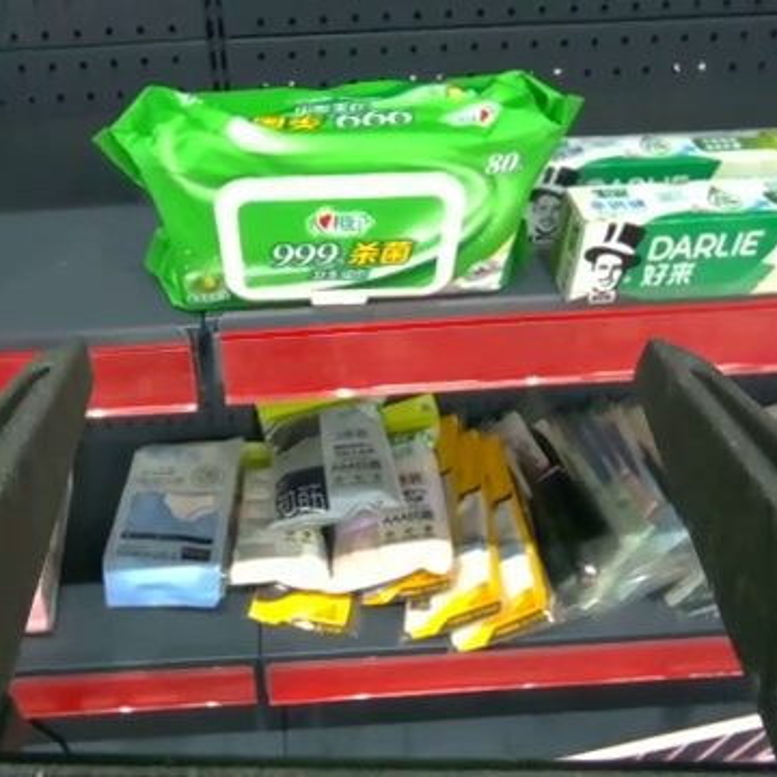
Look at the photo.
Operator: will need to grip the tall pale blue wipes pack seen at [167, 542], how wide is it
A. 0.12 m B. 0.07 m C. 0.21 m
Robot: A
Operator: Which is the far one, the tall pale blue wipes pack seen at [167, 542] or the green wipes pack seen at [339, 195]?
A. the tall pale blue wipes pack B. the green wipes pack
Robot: A
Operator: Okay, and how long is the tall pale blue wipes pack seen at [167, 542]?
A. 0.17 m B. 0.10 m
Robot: A
